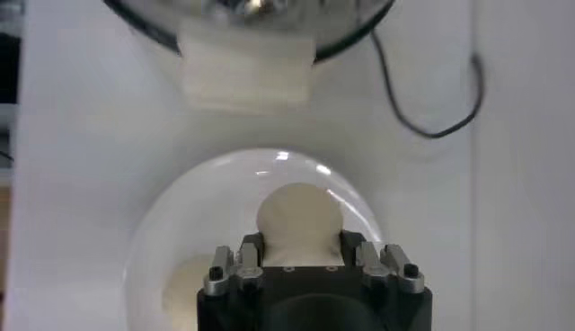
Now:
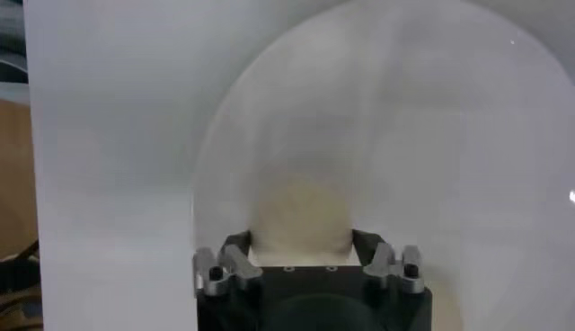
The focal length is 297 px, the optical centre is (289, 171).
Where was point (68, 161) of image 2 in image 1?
[34, 253]
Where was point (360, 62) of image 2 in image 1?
[234, 185]
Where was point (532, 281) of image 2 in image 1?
hidden
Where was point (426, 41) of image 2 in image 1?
[272, 172]
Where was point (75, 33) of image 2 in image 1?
[49, 169]
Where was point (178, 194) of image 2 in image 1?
[115, 272]
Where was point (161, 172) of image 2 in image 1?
[103, 257]
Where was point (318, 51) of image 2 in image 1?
[206, 181]
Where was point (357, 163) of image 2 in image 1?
[236, 245]
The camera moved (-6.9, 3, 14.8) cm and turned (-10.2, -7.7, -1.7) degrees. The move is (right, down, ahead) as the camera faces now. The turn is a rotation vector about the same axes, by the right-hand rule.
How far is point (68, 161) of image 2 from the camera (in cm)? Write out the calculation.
In image 1: (34, 253)
Lens distortion: small
Corrected for the turn = (34, 253) rotated by (10.2, 7.7, 1.7) degrees = (101, 187)
Parallax in x = 101 - 68 = 33 px
Pixels from centre = 101 - 289 = -188 px
Depth = (focal length * move right - pixels from centre * move ahead) / parallax = (297 * (-6.9) - (-188) * 14.8) / 33 = (-2049.3 - (-2782.4)) / 33 = 733.1 / 33 = 22.2 cm
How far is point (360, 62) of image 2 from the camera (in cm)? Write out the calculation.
In image 1: (234, 185)
Lens distortion: small
Corrected for the turn = (234, 185) rotated by (10.2, 7.7, 1.7) degrees = (275, 131)
Parallax in x = 275 - 360 = -85 px
Pixels from centre = 275 - 289 = -14 px
Depth = (focal length * move right - pixels from centre * move ahead) / parallax = (297 * (-6.9) - (-14) * 14.8) / (-85) = (-2049.3 - (-207.2)) / (-85) = -1842.1 / (-85) = 21.7 cm
